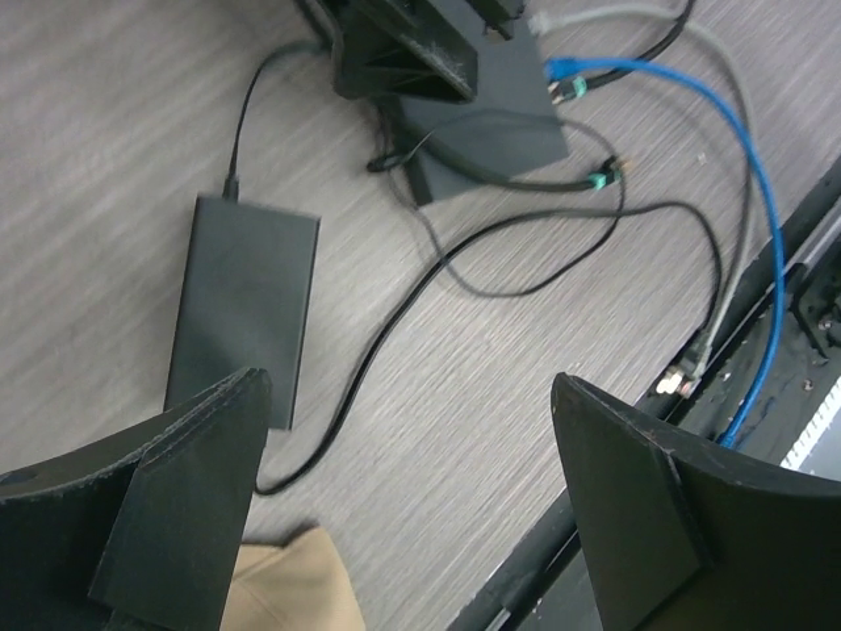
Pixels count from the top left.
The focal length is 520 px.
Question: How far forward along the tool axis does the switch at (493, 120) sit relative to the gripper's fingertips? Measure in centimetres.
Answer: 20.0 centimetres

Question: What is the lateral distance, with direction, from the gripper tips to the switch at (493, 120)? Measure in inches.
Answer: 1.8 inches right

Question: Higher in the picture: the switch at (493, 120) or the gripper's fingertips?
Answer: the switch at (493, 120)

